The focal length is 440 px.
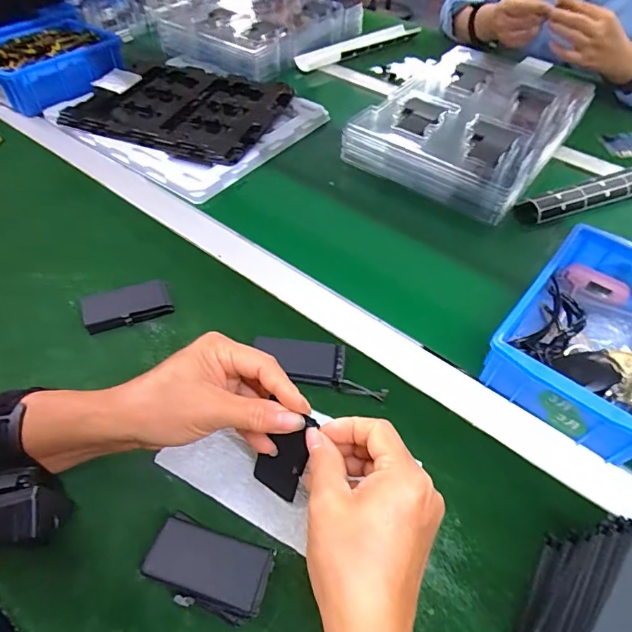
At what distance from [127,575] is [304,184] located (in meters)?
0.482

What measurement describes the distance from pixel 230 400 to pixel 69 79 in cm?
59.8

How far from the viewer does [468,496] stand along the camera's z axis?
327mm

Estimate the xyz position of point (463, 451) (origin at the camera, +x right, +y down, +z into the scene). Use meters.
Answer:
(0.117, 0.108, 0.348)

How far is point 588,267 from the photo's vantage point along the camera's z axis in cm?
44.6

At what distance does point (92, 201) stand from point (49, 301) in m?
0.163

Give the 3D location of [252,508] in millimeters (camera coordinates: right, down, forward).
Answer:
(-46, 139, 316)

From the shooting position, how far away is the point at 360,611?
199mm

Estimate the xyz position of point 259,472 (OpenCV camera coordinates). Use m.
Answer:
(-0.042, 0.117, 0.328)

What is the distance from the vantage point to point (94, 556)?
0.958 ft

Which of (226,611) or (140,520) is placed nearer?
(226,611)

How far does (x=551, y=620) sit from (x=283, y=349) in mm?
258

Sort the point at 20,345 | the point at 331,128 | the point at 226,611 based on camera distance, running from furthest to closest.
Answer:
the point at 331,128 → the point at 20,345 → the point at 226,611

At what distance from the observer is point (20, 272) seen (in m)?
0.444

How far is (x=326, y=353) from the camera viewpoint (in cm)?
39.2

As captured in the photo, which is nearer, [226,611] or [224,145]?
[226,611]

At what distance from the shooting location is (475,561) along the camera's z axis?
30.0 centimetres

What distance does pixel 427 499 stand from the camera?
223mm

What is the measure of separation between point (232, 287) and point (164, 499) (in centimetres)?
20.9

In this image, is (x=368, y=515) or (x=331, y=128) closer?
(x=368, y=515)

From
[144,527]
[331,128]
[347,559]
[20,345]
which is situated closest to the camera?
[347,559]

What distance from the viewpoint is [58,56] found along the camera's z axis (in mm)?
609

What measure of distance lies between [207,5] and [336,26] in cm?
25.3
